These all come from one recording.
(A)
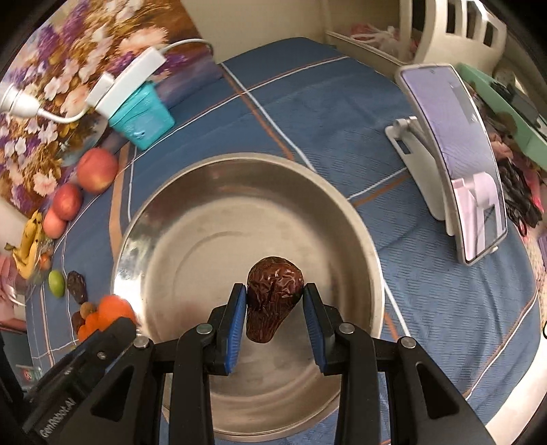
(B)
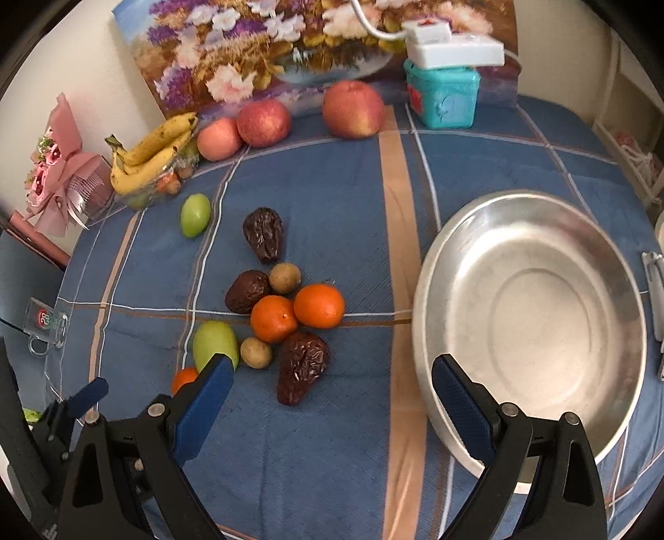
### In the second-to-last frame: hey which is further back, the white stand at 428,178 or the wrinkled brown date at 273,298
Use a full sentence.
Between the white stand at 428,178 and the wrinkled brown date at 273,298, the more distant from the lens is the white stand.

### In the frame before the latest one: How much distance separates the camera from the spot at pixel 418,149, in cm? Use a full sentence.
Looking through the camera, the spot at pixel 418,149 is about 16.0 cm away.

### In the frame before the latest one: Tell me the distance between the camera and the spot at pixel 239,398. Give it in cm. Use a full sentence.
Relative to the camera, the spot at pixel 239,398 sits at a depth of 12.4 cm.

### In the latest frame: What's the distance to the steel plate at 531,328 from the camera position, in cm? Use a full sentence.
The steel plate at 531,328 lies at roughly 15.0 cm from the camera.

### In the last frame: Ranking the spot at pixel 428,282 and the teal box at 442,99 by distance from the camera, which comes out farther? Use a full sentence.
Of the two, the spot at pixel 428,282 and the teal box at 442,99, the farther is the teal box at 442,99.

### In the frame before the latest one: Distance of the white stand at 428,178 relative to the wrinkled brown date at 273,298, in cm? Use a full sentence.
The estimated distance from the white stand at 428,178 to the wrinkled brown date at 273,298 is 16.7 cm.

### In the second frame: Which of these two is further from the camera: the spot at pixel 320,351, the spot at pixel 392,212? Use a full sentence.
Of the spot at pixel 320,351 and the spot at pixel 392,212, the one sitting further away is the spot at pixel 392,212.

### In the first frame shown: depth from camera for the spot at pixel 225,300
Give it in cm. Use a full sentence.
The distance between the camera and the spot at pixel 225,300 comes out to 16.1 cm.

